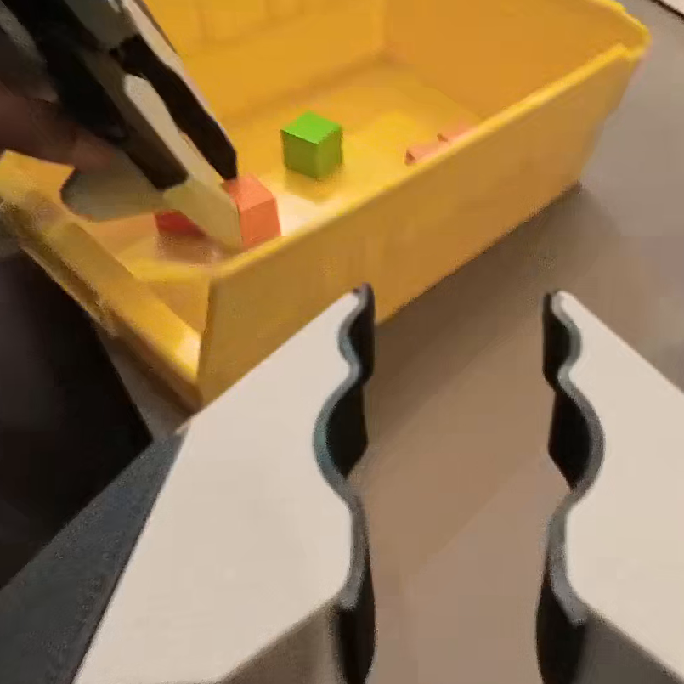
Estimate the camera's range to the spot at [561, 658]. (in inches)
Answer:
2.9 in
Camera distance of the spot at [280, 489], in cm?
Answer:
8.7 cm
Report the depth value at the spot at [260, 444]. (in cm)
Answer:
9.4 cm
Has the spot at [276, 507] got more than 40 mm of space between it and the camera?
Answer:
Yes
